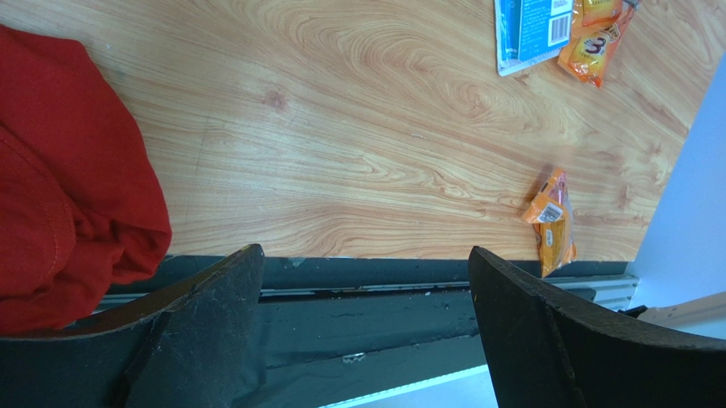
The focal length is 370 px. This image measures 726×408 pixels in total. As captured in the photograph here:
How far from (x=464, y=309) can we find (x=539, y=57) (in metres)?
0.291

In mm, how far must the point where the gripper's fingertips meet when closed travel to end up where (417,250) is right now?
229

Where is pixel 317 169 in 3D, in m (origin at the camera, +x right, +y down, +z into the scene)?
(-0.039, -0.030, 0.284)

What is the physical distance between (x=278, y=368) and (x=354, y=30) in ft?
0.914

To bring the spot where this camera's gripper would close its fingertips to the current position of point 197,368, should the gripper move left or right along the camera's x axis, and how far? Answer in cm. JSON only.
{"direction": "left", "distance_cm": 4.2}

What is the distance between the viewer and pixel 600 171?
527 mm

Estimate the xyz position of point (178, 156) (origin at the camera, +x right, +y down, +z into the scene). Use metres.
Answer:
(-0.118, -0.032, 0.229)

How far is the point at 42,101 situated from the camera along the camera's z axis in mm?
168

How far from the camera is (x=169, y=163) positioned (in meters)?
0.227

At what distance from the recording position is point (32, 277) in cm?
14.6

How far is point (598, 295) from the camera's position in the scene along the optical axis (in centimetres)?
66.0

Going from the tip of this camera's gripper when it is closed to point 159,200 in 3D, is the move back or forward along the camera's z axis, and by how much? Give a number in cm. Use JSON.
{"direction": "forward", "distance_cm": 5.7}

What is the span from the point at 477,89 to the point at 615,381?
1.069 ft

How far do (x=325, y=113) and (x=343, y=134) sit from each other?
22mm

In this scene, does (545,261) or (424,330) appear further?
(545,261)

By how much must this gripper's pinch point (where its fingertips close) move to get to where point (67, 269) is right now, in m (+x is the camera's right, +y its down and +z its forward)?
(-0.139, 0.010, 0.020)

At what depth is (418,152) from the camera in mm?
334

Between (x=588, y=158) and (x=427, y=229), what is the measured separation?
287 mm

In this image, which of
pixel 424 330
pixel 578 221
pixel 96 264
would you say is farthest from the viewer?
pixel 578 221

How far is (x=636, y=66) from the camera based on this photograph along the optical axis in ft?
1.612

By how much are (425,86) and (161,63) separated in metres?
0.198

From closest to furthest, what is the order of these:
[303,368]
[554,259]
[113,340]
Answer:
1. [113,340]
2. [303,368]
3. [554,259]

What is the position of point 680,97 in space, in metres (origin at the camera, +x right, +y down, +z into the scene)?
(0.512, -0.180, 0.597)

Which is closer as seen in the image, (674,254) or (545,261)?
(545,261)

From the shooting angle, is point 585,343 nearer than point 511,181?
Yes

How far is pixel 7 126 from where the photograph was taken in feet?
0.541

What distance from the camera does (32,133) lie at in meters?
0.169
